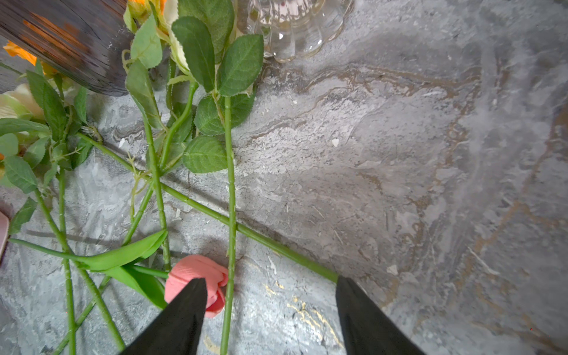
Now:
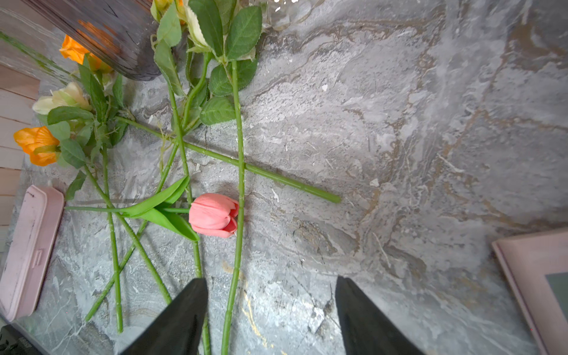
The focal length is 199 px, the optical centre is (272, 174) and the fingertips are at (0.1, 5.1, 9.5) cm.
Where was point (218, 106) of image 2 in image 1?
[206, 150]
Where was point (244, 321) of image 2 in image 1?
out of view
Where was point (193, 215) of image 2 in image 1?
[170, 290]
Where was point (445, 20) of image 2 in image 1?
[480, 86]
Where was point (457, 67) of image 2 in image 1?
[494, 146]
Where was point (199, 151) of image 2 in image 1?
[180, 198]
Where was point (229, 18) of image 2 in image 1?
[223, 45]
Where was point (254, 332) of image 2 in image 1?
out of view
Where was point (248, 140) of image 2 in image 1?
[241, 191]
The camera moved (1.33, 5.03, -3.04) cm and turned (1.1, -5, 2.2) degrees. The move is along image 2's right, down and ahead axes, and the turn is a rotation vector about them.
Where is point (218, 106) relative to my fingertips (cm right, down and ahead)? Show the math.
In image 1: (206, 150)
Lens distortion: small, but non-square pixels can throw off triangulation
Estimated depth ≈ 20.2 cm
Right of the camera ≈ -5.5 cm
Down from the camera ≈ -6.4 cm
Offset = (right, down, depth) - fingertips = (-5.5, -6.4, 20.2) - (0.1, 5.1, 9.5) = (-5.6, -11.5, 10.7) cm
Between the fingers? no
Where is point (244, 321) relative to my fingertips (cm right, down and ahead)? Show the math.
In image 1: out of view, so can't triangulate
Estimated depth ≈ 17.8 cm
Right of the camera ≈ -2.5 cm
Down from the camera ≈ 12.3 cm
Offset = (right, down, depth) - fingertips = (-2.5, 12.3, 17.8) - (0.1, 5.1, 9.5) = (-2.6, 7.2, 8.3) cm
Between the fingers? no
